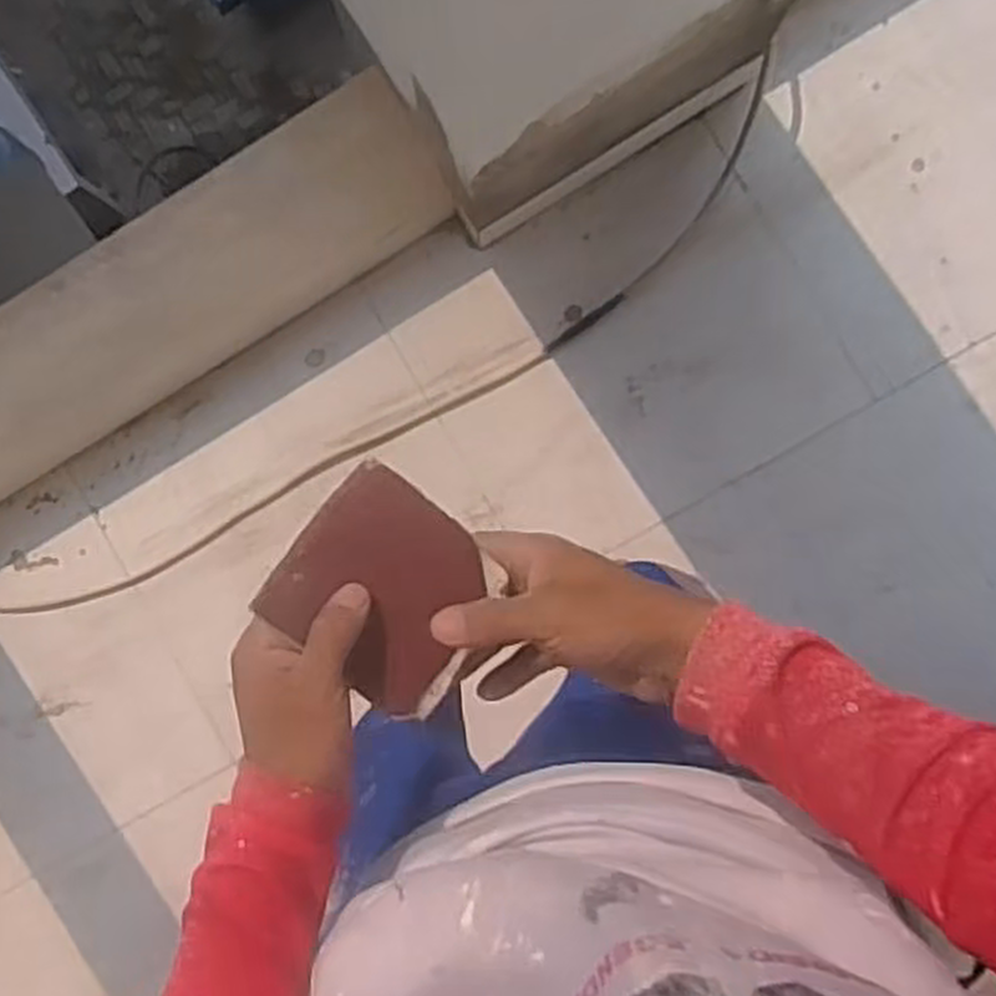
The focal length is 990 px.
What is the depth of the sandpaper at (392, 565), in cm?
51.2
